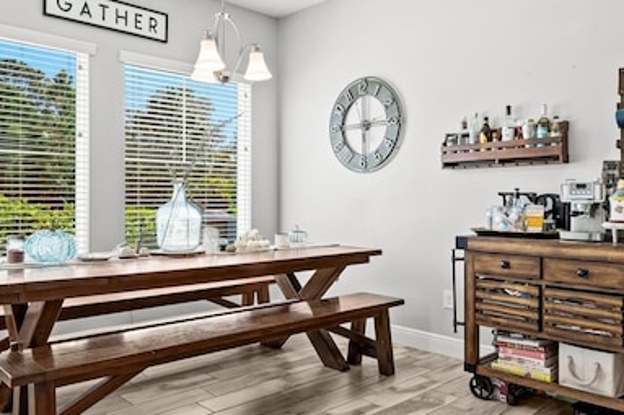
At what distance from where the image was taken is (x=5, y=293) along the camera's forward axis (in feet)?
6.52

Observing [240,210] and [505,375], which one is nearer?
[505,375]

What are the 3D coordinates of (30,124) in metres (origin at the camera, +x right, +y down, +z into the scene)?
(-1.90, -0.56, 3.70)

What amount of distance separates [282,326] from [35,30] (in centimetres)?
260

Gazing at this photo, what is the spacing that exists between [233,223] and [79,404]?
2.78 m

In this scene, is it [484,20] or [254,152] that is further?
[254,152]

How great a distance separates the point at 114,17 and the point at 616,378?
3.90 metres

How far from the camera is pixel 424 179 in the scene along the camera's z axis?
3.98 m

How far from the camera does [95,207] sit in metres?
3.96

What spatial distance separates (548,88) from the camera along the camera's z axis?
3311mm

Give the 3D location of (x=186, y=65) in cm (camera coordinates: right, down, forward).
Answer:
(-102, -116, 447)

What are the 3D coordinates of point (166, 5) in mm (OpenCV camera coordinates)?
(-1152, -1606, 4355)

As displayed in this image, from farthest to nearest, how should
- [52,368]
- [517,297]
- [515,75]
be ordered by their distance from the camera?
[515,75]
[517,297]
[52,368]

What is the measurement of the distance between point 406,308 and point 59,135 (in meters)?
2.78

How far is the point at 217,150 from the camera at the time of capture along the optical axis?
15.7 feet

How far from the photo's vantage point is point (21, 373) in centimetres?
201

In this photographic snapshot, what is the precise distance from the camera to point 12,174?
143 inches

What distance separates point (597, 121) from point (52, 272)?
114 inches

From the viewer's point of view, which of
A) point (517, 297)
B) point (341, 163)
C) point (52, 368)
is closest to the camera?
point (52, 368)

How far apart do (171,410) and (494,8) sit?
10.2ft

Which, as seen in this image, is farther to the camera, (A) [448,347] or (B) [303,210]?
(B) [303,210]

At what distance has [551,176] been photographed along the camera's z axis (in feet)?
10.8

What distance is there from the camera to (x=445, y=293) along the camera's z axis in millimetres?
3858
